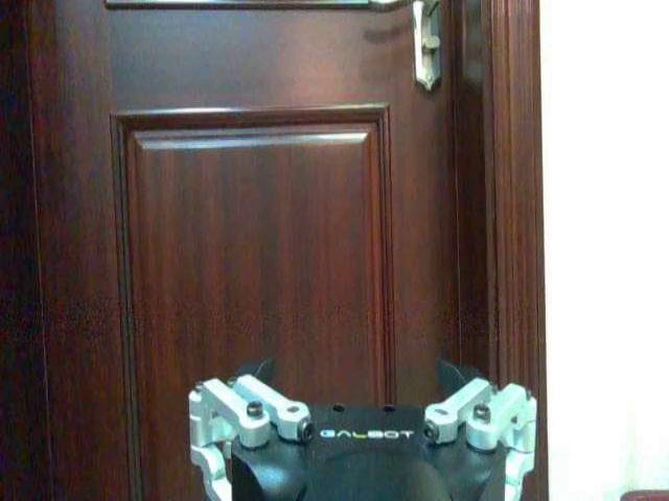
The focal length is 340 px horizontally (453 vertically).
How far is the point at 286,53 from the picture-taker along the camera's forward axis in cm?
57.5

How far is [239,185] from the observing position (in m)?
0.576

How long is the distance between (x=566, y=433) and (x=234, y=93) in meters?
0.668

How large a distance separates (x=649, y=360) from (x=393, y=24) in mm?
582

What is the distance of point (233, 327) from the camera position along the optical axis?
1.913ft

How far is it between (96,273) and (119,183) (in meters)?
0.118

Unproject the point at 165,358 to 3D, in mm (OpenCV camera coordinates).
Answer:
(-301, 132, 570)

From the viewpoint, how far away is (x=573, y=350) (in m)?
0.523

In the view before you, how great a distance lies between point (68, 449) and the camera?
0.551 m

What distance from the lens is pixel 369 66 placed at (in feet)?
1.938

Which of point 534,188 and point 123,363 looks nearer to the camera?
point 534,188

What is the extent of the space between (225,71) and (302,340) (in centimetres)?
36.7

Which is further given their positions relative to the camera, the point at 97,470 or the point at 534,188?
the point at 97,470

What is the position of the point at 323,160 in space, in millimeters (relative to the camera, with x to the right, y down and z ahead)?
(-34, -123, 590)

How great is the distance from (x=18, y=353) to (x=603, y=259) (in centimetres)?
89.7

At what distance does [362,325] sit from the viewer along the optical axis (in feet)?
1.995

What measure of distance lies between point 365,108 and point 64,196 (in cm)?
50.6

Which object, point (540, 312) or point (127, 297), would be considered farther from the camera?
point (127, 297)

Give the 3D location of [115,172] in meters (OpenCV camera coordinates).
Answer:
(-0.373, -0.100, 0.549)

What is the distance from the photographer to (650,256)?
1.746ft

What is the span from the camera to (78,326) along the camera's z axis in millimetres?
549
